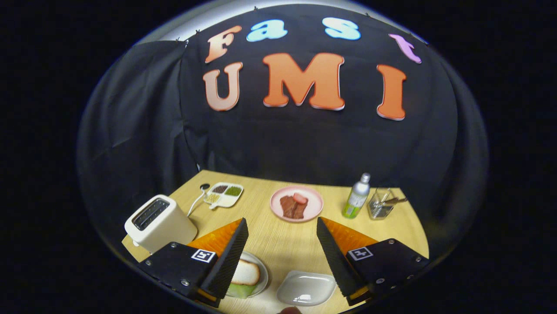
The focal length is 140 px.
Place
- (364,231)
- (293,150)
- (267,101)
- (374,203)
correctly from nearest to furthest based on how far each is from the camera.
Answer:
(364,231)
(374,203)
(267,101)
(293,150)

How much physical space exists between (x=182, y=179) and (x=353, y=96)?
1223 mm

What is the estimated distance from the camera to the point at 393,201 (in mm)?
352

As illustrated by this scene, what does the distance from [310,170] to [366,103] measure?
44.4 centimetres

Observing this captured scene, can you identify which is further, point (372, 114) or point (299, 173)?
point (299, 173)

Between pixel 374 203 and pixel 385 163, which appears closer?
pixel 374 203

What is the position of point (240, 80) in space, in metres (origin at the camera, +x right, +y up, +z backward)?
(-0.209, 0.464, -0.572)

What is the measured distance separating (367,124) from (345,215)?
416mm

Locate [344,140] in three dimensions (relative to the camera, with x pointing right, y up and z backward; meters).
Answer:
(0.262, 0.109, -0.561)

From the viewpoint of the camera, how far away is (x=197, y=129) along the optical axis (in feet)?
2.76

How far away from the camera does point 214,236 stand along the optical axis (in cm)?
9.5

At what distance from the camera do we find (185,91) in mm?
711

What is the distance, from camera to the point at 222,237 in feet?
0.31

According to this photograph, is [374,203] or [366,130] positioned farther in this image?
[366,130]

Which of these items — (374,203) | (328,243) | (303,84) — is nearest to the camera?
(328,243)

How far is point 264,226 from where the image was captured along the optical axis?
16.81 inches

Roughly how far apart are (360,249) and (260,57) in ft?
2.49

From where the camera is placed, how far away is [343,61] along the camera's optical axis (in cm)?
38.6

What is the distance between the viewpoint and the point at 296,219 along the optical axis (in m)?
0.43

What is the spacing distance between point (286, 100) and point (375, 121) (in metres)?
0.39

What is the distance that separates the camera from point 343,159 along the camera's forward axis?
23.76 inches

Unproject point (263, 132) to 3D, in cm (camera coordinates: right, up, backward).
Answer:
(-9.2, 16.9, -67.7)

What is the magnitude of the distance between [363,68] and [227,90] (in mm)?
666
